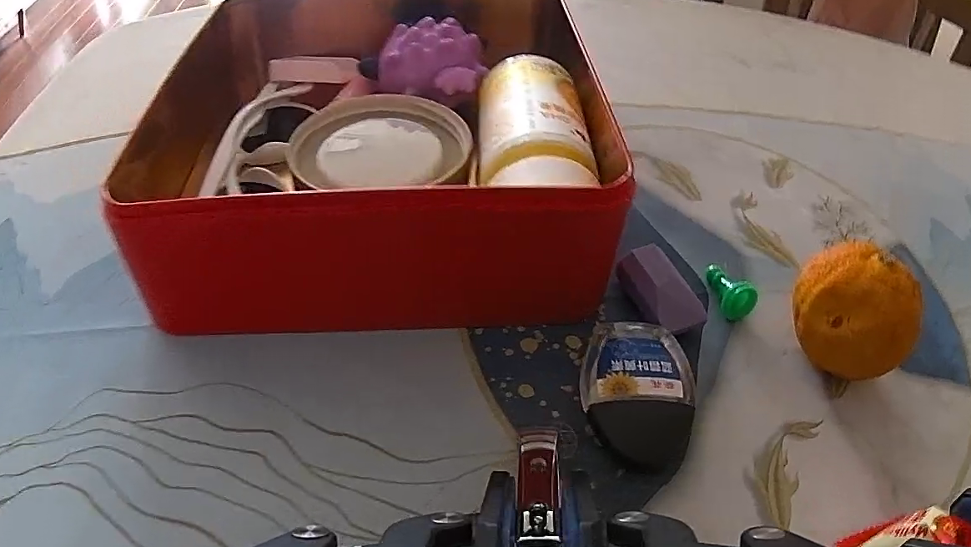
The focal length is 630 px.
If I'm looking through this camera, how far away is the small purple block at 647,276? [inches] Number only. 9.3
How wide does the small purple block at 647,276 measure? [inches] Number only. 0.9
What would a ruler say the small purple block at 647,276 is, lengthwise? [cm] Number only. 3.7
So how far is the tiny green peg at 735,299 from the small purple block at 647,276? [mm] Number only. 39
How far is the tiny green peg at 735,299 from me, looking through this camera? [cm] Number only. 24.1
